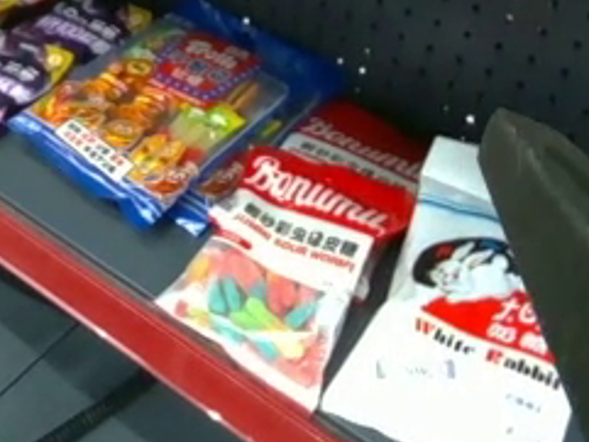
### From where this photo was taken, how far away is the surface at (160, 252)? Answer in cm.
58.4 centimeters

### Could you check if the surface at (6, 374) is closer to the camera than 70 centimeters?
no

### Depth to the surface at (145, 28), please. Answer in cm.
72.4 centimeters

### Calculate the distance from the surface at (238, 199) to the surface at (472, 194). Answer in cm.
15.9 centimeters

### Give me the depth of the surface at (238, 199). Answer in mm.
590 millimeters

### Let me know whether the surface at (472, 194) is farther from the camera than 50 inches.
no

